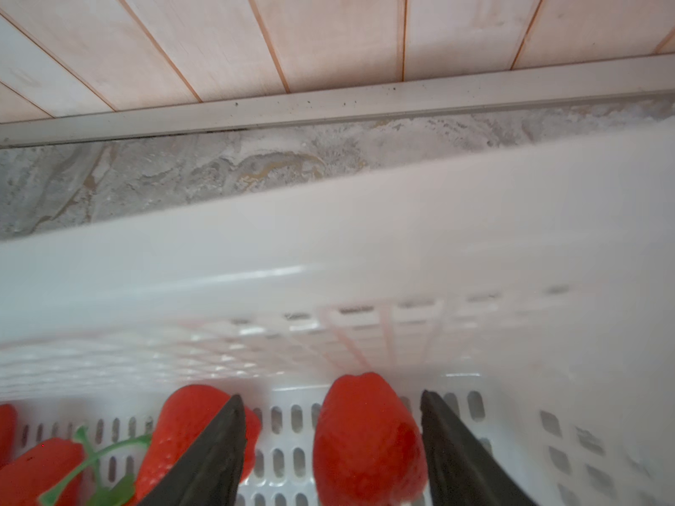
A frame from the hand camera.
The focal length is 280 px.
Input: How far does the camera sit from point (171, 90)? Report lengths in inches.
Output: Around 8.2 inches.
Input: Let me know the depth of point (245, 440). Report lengths in inches.
Output: I'd say 2.9 inches.
Input: How far is it from point (245, 440) over to point (171, 90)? Report lengths in inches.
Output: The distance is about 9.1 inches.
Input: Between point (395, 488) and point (282, 80), how far is it? Report lengths in inches.
Output: 8.3 inches or so.
Input: Taking depth into account, what's the distance between point (81, 404) and point (32, 446)? Report lengths in inches.
Output: Straight line: 1.3 inches.
Input: what is distance of point (81, 404) to the camera
Report lengths in inches.
Output: The depth is 6.0 inches.
